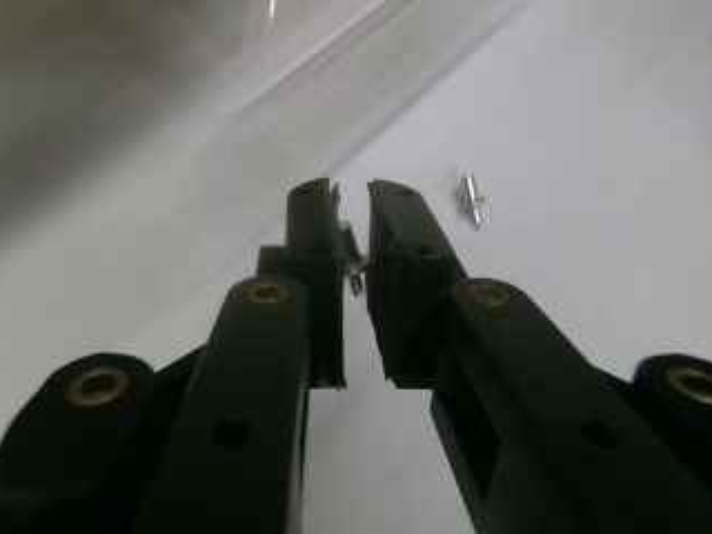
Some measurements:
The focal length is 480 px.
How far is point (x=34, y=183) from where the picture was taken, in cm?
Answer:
~14.4 cm
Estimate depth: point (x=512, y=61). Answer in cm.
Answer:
~19.7 cm
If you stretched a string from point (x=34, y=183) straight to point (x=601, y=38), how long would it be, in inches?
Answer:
~8.9 in
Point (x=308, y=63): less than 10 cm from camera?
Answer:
no
